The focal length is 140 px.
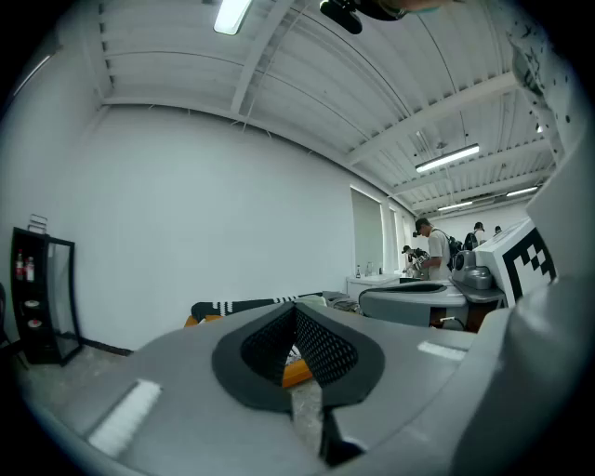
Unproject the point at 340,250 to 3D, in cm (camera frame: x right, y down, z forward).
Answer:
(64.9, 20.7, 202.8)

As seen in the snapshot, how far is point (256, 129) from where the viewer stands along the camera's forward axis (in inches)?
61.04

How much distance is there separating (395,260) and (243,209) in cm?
391.3

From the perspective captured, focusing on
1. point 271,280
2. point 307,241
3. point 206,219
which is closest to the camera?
point 206,219

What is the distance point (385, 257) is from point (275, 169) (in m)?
3.181

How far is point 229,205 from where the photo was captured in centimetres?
128.8

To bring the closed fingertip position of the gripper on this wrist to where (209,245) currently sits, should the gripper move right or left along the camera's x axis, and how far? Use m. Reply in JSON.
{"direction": "left", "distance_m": 0.793}

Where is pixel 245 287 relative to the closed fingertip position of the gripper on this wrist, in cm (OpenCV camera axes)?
(-49.9, 43.9, 115.3)

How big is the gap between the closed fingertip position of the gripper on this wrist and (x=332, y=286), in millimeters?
1908

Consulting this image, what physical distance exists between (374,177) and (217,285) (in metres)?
3.309

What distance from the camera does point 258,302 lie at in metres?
1.263

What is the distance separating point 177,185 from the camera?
1028mm

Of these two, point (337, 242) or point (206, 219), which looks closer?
point (206, 219)

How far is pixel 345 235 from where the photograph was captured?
213.0cm

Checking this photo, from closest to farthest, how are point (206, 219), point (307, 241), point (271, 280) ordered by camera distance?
point (206, 219) → point (271, 280) → point (307, 241)

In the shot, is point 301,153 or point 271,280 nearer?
point 271,280

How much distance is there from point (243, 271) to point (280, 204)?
832mm

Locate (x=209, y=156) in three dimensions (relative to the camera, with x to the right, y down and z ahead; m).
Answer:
(-0.914, -0.840, 1.216)

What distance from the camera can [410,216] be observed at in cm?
439.6

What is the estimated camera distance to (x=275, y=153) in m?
1.661

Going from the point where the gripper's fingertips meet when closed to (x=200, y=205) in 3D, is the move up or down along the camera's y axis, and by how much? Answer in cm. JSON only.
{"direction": "up", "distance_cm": 33.9}

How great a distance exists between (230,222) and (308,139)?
154.9cm

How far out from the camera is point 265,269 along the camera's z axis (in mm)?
1397

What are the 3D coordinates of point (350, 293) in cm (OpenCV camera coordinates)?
(78.8, 83.0, 189.8)

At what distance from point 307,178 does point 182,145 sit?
5.138 feet

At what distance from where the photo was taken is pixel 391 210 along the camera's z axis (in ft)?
12.046

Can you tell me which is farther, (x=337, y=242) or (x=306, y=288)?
(x=337, y=242)
